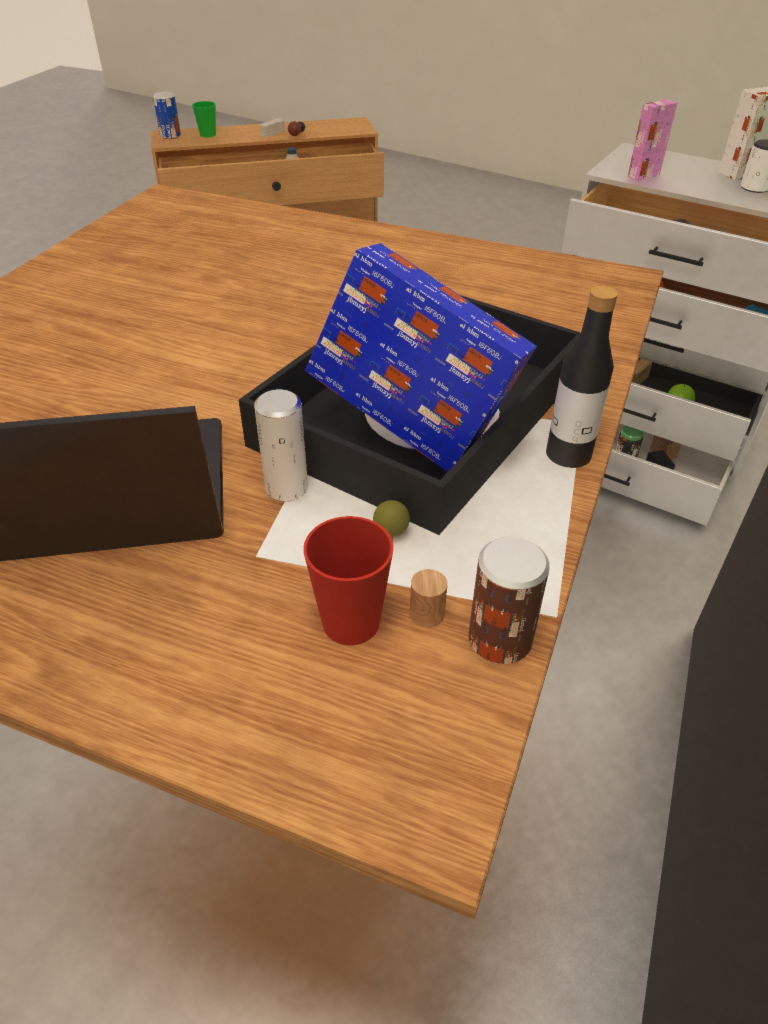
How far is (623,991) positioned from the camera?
137.7cm

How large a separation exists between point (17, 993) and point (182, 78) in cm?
526.7

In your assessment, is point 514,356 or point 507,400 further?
point 507,400

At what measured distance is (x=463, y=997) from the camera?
1369 mm

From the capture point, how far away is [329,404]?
3.591 feet

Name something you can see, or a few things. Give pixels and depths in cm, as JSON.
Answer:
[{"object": "cylinder", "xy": [428, 598], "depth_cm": 77.8}, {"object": "can", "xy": [282, 444], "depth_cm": 88.4}]

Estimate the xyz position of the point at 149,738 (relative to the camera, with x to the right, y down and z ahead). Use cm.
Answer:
(-21.7, 21.0, 71.4)

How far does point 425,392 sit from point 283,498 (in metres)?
0.214

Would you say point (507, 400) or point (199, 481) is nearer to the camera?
point (199, 481)

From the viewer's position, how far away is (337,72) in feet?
14.611

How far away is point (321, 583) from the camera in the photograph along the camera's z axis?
0.723 meters

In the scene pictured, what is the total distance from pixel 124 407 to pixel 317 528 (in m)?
0.482

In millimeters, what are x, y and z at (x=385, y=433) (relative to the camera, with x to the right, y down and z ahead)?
(2, -104, 1020)

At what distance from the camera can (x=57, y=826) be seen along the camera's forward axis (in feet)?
5.210

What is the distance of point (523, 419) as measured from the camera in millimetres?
1011

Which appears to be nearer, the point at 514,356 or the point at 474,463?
the point at 514,356

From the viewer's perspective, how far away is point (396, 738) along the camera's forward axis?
2.350 ft

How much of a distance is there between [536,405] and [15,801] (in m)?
1.370
